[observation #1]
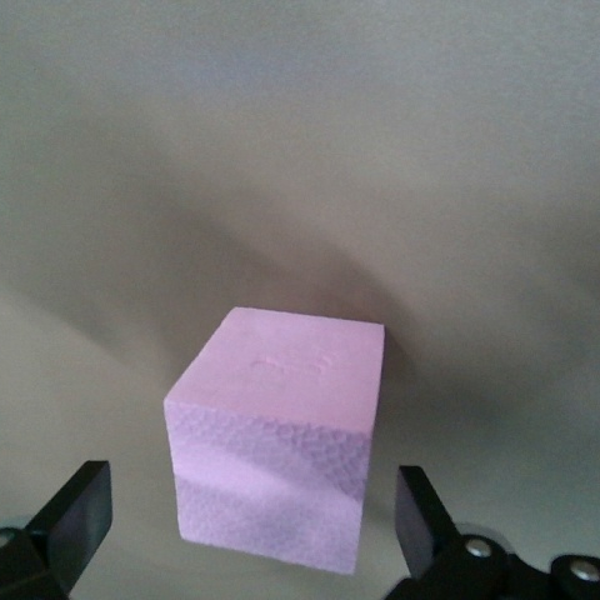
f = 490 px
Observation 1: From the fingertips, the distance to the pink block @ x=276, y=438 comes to four centimetres.
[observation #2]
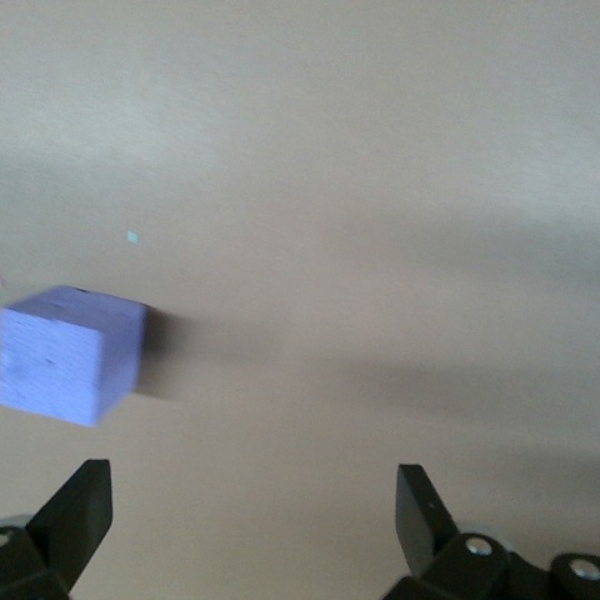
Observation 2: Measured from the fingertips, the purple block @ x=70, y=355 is fourteen centimetres away.
